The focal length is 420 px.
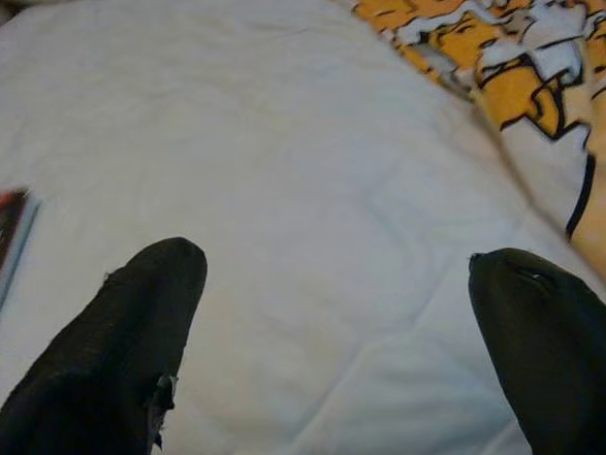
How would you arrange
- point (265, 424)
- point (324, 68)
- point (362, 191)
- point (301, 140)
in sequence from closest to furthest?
point (265, 424)
point (362, 191)
point (301, 140)
point (324, 68)

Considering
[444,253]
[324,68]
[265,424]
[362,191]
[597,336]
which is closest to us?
[597,336]

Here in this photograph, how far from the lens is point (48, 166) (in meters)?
0.492

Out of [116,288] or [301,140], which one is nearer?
[116,288]

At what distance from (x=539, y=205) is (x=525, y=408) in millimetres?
317

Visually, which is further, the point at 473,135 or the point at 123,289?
the point at 473,135

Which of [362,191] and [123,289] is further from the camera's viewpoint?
[362,191]

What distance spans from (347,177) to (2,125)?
0.499m

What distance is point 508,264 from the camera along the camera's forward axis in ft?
0.284

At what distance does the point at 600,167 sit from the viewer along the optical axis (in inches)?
12.28

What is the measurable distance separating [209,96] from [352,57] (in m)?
0.208

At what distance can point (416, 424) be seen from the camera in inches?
11.39

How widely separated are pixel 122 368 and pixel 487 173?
39.2 centimetres

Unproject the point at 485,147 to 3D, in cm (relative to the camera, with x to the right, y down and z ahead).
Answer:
(18.2, -8.0, 41.9)

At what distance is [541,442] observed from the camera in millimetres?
73

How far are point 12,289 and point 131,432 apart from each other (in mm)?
367

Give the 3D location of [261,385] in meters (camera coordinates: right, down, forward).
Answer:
(-0.029, 0.110, 0.293)

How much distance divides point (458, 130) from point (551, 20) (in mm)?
164

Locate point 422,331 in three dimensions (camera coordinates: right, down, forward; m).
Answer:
(0.086, 0.075, 0.303)

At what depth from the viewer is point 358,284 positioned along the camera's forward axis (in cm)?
32.8

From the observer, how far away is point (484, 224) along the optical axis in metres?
0.353

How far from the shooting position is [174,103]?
0.568 meters

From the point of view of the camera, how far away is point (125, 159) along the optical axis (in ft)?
1.588
